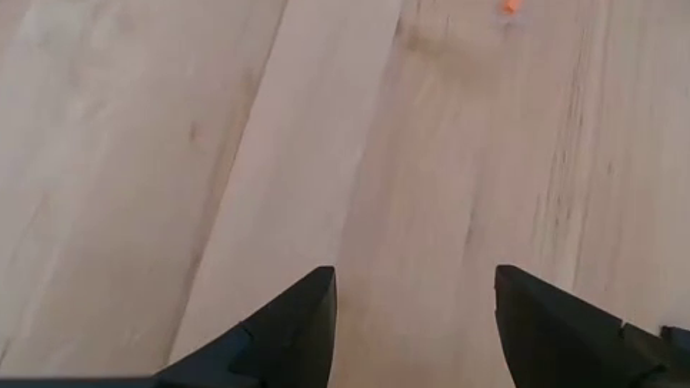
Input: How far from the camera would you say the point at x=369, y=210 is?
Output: Around 17.7 centimetres.
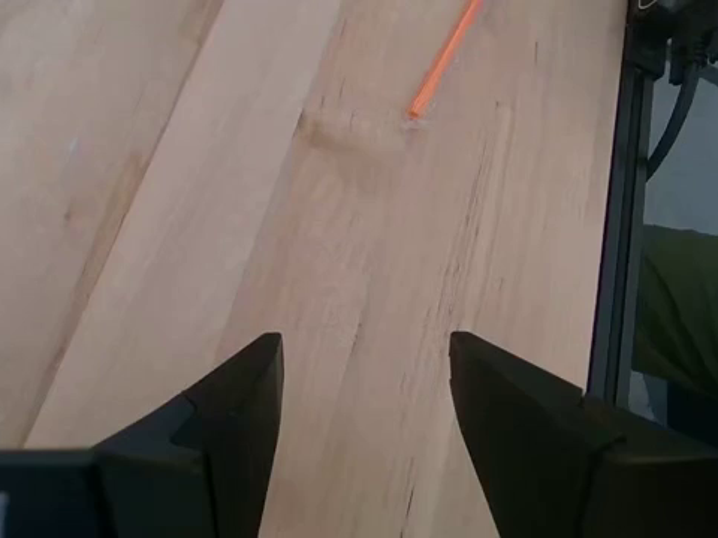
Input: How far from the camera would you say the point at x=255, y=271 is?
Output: Around 17.8 centimetres.
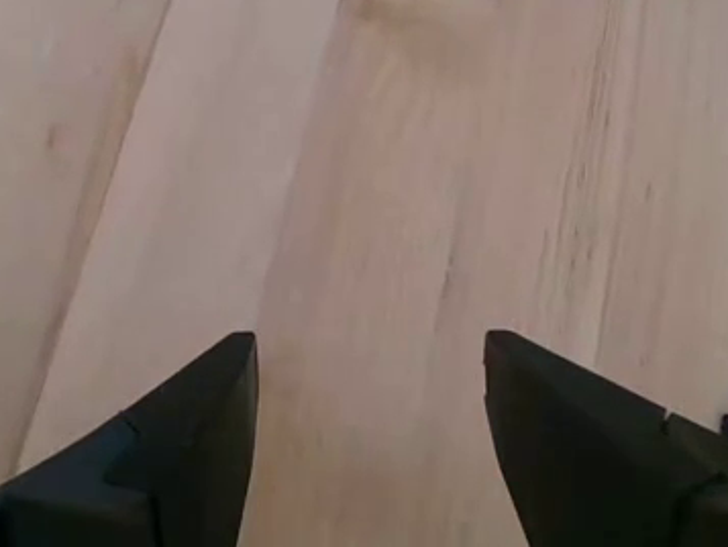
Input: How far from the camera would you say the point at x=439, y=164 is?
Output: Around 18.9 centimetres.
